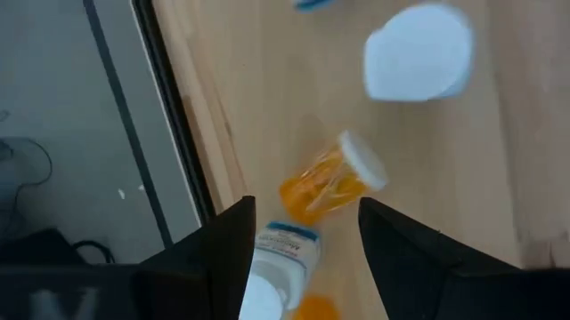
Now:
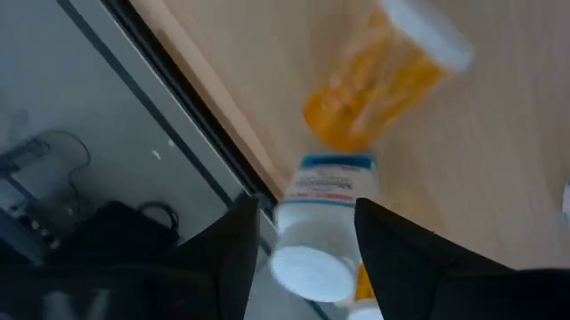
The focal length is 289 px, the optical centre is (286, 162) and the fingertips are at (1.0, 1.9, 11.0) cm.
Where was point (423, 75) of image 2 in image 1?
[356, 186]
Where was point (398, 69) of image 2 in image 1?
[342, 179]
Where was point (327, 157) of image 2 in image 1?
[288, 226]
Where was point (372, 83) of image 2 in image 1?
[326, 182]
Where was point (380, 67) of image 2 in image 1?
[333, 174]
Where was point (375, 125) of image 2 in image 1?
[321, 210]
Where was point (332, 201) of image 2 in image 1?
[283, 254]
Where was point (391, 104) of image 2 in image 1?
[334, 199]
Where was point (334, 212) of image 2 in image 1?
[283, 261]
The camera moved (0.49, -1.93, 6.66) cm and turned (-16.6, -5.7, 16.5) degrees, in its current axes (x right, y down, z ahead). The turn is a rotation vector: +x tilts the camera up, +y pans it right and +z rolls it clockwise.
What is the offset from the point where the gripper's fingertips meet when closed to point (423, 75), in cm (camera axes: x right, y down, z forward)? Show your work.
In image 1: (356, 186)
Lens distortion: small
With the camera's turn undone = (356, 186) rotated by (16.6, 5.7, -16.5) degrees = (381, 75)
Parallax in x = 381 - 423 = -42 px
Pixels from centre = 381 - 286 = 95 px
Depth = (focal length * move right - pixels from centre * move ahead) / parallax = (289 * 0.49 - 95 * 6.66) / (-42) = (141.61 - 632.7) / (-42) = -491.09 / (-42) = 11.7 cm
Right of the camera = (x - centre x) * depth / focal length = (423 - 286) * 11.7 / 289 = 5.5 cm
Down from the camera = (y - centre y) * depth / focal length = (75 - 162) * 11.7 / 289 = -3.5 cm
From the fingertips = (right, down, depth) - fingertips = (5.5, -3.5, 11.7) - (1.0, 1.9, 11.0) = (4.5, -5.4, 0.7) cm
Would closing now pinch that exact spot? no
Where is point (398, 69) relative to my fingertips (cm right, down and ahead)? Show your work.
In image 1: (342, 179)
Lens distortion: small
With the camera's turn undone = (342, 179) rotated by (16.6, 5.7, -16.5) degrees = (365, 72)
Parallax in x = 365 - 398 = -33 px
Pixels from centre = 365 - 286 = 79 px
Depth = (focal length * move right - pixels from centre * move ahead) / parallax = (289 * 0.49 - 79 * 6.66) / (-33) = (141.61 - 526.14) / (-33) = -384.53 / (-33) = 11.7 cm
Right of the camera = (x - centre x) * depth / focal length = (398 - 286) * 11.7 / 289 = 4.5 cm
Down from the camera = (y - centre y) * depth / focal length = (69 - 162) * 11.7 / 289 = -3.8 cm
From the fingertips = (right, down, depth) - fingertips = (4.5, -3.8, 11.7) - (1.0, 1.9, 11.0) = (3.5, -5.7, 0.7) cm
Would closing now pinch that exact spot? no
